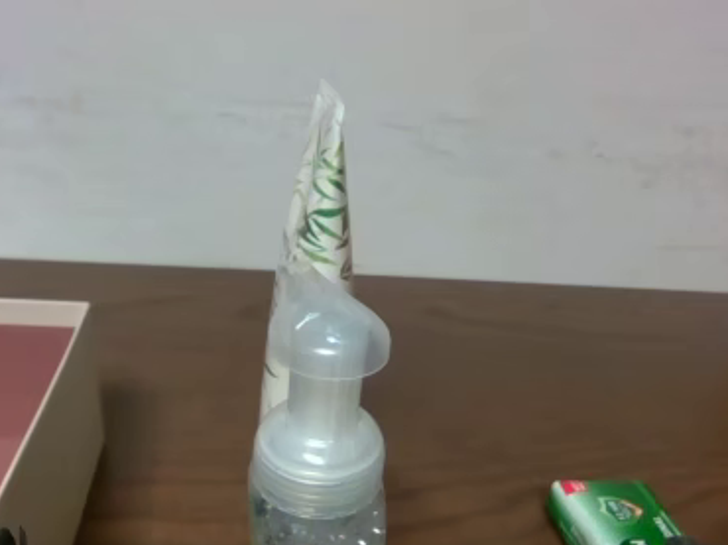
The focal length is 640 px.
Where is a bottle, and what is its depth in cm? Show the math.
Position in the image: (315, 471)
Opposite edges: (250, 487), (382, 491)
Size in the image = sqrt((382 - 250)**2 + (491 - 487)**2) = 132 px
Actual size ~ 4.1 cm
Distance = focal length * actual size / size in the image = 640 * 4.1 / 132 = 19.9 cm
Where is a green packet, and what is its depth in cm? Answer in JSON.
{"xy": [608, 518], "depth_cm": 32.0}
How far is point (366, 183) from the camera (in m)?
0.575
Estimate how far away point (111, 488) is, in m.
0.348
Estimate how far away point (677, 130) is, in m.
0.569
